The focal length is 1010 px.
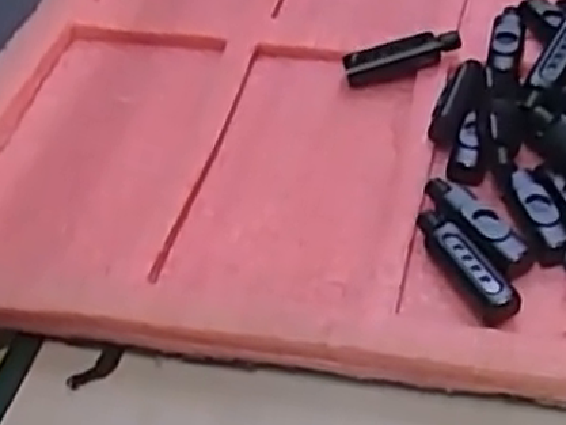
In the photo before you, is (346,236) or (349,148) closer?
(346,236)

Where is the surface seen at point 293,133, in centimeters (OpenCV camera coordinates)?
(0.5, -3.6, 46.0)

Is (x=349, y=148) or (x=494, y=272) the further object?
(x=349, y=148)

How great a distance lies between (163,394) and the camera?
0.385 metres

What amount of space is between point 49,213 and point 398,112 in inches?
6.27

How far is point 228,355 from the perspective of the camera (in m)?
0.381

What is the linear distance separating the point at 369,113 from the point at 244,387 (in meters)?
0.148

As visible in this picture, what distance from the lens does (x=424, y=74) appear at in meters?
0.469

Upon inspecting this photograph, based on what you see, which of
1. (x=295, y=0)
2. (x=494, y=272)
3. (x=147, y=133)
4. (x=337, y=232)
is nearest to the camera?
(x=494, y=272)

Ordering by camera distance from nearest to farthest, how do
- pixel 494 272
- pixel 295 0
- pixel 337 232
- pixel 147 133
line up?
pixel 494 272 < pixel 337 232 < pixel 147 133 < pixel 295 0

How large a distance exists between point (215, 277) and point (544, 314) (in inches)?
5.08

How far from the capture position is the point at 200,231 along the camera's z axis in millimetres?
420

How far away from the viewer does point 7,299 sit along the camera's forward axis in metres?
0.391

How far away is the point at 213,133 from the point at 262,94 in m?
0.040

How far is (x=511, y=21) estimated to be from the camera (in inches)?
18.29

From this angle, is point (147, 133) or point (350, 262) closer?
point (350, 262)

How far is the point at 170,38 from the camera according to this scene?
51.0 cm

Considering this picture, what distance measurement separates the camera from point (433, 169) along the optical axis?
425 millimetres

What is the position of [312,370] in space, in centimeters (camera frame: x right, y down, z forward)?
(1.1, 5.8, 37.3)

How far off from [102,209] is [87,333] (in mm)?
63

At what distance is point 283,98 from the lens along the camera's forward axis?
1.565ft

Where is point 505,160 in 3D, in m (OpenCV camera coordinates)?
(0.091, -0.021, 0.407)

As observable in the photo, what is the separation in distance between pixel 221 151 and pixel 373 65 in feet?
0.271
